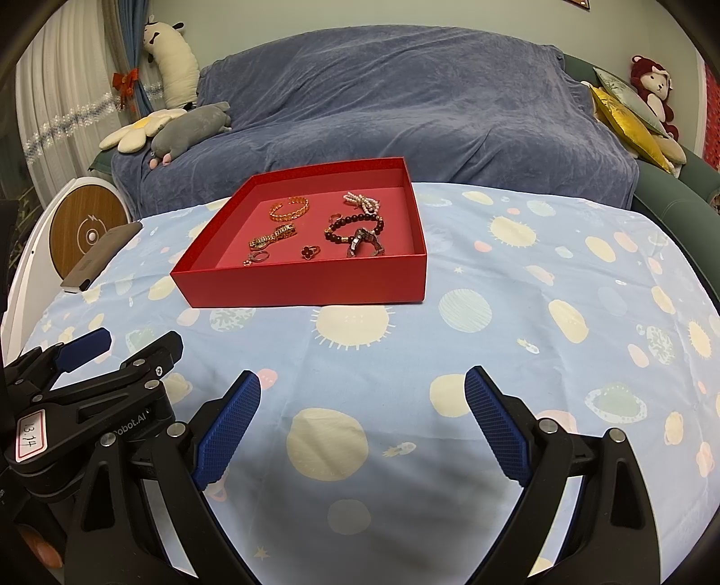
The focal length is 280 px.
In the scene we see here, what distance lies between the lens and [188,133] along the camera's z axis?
90.1 cm

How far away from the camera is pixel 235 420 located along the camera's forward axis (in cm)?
8.1

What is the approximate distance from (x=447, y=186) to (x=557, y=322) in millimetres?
276

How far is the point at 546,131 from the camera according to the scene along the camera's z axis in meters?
0.687

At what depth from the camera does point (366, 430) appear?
0.523ft

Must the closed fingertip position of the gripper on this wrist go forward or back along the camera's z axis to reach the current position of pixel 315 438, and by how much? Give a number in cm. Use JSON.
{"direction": "forward", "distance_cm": 2.8}

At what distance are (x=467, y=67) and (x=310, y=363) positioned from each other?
1.353 m

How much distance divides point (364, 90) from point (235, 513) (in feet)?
4.204

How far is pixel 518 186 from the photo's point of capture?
0.717 m

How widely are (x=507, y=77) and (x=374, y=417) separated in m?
1.422

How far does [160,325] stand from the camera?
9.51 inches

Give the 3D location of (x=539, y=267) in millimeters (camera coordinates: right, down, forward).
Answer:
(189, -26, 248)

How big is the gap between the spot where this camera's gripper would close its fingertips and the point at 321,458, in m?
0.072

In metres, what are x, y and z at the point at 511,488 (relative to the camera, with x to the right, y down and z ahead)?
(0.091, 0.117, 0.117)

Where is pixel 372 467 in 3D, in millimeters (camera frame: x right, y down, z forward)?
(7, 104, 141)

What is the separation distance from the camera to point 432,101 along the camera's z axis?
2.959 feet

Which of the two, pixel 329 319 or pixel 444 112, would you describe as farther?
pixel 444 112

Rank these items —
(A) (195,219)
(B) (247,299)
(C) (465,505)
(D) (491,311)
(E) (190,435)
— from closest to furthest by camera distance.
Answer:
1. (E) (190,435)
2. (C) (465,505)
3. (D) (491,311)
4. (B) (247,299)
5. (A) (195,219)

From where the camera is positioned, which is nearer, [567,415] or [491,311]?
[567,415]

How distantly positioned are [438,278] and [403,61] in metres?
1.176

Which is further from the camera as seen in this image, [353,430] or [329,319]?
[329,319]

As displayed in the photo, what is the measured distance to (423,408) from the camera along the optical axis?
167mm

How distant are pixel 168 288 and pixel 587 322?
1.515 ft

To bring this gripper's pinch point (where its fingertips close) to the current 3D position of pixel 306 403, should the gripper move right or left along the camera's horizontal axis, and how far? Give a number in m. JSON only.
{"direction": "left", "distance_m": 0.038}

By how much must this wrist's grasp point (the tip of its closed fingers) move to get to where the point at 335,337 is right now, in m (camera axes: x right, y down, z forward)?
(-0.021, -0.001, 0.088)

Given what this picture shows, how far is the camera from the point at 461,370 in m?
0.184

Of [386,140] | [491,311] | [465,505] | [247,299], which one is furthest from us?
[386,140]
